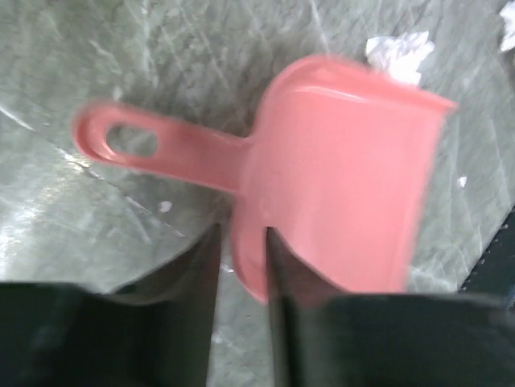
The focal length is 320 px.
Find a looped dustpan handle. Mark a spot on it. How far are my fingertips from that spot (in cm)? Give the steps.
Where the fingertips would meet: at (243, 233), depth ~ 14.9 cm
Looped dustpan handle: at (194, 153), depth ~ 17.9 cm
Forward = object depth - fingertip depth = 17.9 - 14.9 = 3.0 cm
Right of the fingertips ~ -2.9 cm
Down from the fingertips ~ -4.1 cm
Straight-line distance = sqrt(forward**2 + right**2 + down**2) = sqrt(3.0**2 + (-2.9)**2 + (-4.1)**2) = 5.8 cm
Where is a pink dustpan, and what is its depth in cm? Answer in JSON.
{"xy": [331, 168], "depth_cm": 21.2}
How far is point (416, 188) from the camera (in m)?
0.25
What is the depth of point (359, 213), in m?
0.23
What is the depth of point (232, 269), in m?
0.20
